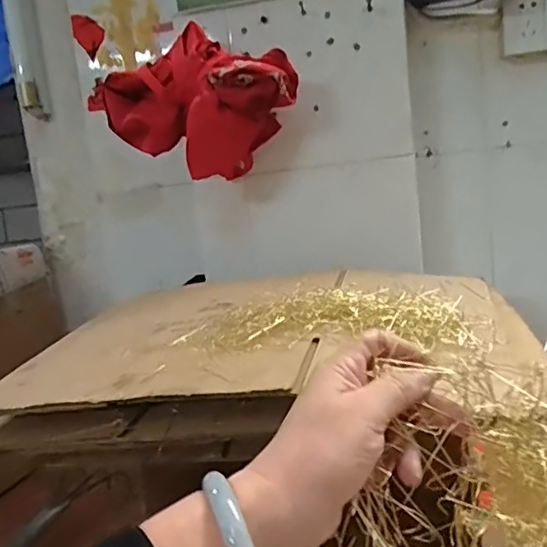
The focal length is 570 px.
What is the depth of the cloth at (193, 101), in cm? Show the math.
Endpoints: (98, 81), (252, 164)
True span ≈ 24.1 cm
Apparent span = √((252 - 98)² + (164 - 81)²) = 175 px
Distance from the camera = focal length × true span / apparent span = 570 × 24.1 / 175 = 78.5 cm
